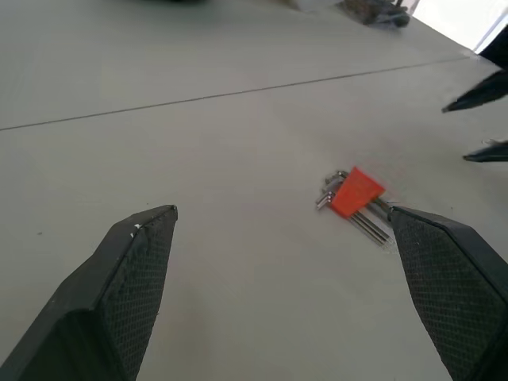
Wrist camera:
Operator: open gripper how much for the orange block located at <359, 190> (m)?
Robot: 0.022 m
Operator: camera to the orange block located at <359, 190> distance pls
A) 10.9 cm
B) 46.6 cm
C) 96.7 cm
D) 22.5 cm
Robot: D
